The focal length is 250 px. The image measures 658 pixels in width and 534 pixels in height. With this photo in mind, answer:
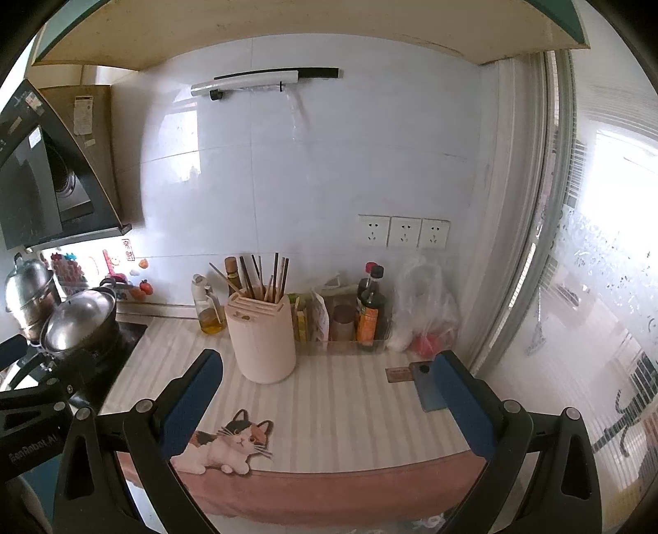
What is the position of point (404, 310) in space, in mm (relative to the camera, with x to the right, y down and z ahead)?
(181, 76, 594)

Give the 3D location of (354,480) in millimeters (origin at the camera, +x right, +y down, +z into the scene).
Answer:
(48, 384, 369)

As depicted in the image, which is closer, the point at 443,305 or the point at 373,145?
the point at 373,145

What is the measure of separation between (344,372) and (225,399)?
305 millimetres

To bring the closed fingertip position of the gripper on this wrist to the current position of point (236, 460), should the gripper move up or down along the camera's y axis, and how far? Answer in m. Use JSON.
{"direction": "down", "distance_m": 0.327}

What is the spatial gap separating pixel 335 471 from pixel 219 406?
0.299 meters

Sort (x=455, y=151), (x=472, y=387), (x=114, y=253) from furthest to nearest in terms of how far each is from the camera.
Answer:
(x=114, y=253), (x=455, y=151), (x=472, y=387)

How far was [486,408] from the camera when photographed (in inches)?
2.63

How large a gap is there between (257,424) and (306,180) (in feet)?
1.863

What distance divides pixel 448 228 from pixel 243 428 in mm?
720

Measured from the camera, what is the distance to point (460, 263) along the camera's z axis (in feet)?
2.226

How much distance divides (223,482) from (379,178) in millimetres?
753

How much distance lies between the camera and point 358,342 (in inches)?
25.96

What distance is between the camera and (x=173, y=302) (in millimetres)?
739

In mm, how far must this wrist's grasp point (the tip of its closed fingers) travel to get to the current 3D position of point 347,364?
542

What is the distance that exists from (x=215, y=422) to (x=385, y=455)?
0.373 m

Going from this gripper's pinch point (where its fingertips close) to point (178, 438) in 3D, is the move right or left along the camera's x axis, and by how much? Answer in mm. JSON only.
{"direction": "left", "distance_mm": 54}

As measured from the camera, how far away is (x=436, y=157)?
54.2 centimetres

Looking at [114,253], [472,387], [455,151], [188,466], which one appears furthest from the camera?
[114,253]

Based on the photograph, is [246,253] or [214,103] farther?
[246,253]

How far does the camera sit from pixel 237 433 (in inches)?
17.52

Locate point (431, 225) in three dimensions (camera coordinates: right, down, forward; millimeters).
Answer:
(277, -147, 638)

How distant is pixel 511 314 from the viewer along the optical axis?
0.533 meters

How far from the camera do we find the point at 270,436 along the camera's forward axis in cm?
45.2

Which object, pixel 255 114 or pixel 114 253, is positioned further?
pixel 114 253

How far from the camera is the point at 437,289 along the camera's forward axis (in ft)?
1.920

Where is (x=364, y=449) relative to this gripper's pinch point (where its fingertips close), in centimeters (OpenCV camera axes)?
(7.1, 31.1, 30.2)
